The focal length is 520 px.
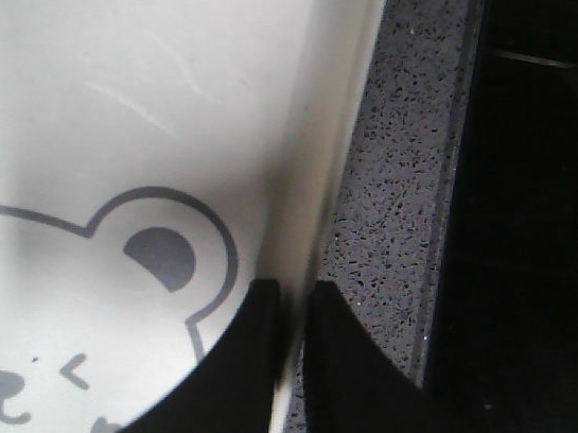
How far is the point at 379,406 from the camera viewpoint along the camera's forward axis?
72mm

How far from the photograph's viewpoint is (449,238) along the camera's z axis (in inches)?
9.50

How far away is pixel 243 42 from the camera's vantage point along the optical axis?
13.5 centimetres

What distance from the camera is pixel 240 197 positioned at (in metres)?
0.131

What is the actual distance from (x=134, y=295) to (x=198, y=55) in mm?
62

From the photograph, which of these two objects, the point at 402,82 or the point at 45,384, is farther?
the point at 402,82

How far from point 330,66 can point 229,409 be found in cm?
9.8

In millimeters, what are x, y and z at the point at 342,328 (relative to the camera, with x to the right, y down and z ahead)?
(9, 20, 95)

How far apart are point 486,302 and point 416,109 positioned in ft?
0.307

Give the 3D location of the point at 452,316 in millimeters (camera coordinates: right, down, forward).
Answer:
(74, 45, 242)

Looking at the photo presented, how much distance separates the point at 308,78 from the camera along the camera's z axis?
139 mm

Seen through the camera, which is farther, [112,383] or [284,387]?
[112,383]

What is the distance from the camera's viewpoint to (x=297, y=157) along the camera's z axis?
0.138 meters

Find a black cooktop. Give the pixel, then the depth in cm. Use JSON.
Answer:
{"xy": [549, 163], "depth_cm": 24.0}

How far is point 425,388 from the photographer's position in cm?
24.5

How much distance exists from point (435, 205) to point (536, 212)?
0.148 feet

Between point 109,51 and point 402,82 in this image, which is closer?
point 109,51

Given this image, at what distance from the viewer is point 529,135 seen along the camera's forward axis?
23.9 centimetres
